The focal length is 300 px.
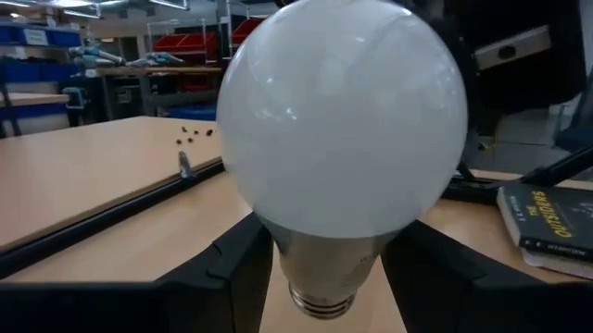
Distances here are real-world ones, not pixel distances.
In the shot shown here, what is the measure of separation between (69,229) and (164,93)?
9.634 feet

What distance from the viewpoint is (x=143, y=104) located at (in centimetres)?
283.7

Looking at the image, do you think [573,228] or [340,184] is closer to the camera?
[340,184]

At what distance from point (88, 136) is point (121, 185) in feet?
1.647

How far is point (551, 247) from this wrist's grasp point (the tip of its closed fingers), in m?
0.316

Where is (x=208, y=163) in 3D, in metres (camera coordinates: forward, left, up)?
(0.606, 0.183, 0.009)

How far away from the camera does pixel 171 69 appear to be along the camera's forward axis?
9.239 feet

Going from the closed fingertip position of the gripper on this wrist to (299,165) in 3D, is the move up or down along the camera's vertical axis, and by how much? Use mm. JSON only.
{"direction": "up", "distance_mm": 20}

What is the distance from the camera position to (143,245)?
1.127ft

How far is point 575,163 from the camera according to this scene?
38.6 centimetres

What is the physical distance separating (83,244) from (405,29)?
40.6 centimetres

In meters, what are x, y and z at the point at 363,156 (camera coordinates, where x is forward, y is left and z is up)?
(0.060, -0.013, 0.002)

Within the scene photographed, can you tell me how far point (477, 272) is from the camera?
62 millimetres

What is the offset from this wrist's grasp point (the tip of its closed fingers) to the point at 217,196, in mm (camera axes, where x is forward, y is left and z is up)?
(369, 140, -27)

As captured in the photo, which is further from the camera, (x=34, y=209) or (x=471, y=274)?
(x=34, y=209)

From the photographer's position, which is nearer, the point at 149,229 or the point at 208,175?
the point at 149,229

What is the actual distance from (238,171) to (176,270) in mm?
25

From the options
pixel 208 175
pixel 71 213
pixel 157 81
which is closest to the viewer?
pixel 71 213

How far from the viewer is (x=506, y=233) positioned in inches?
14.63

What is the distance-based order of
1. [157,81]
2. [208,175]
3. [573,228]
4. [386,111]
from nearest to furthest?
[386,111]
[573,228]
[208,175]
[157,81]

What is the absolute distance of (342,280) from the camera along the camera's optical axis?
0.087 metres

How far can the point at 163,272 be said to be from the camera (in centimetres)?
29.9

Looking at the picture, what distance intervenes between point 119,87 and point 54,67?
3.409 ft

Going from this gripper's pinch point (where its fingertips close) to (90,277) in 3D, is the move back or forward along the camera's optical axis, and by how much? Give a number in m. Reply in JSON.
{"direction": "forward", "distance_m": 0.181}

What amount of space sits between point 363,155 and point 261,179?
2.2 centimetres

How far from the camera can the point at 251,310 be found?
75 millimetres

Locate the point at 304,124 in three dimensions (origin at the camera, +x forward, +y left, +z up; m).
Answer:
(0.060, -0.001, 0.009)
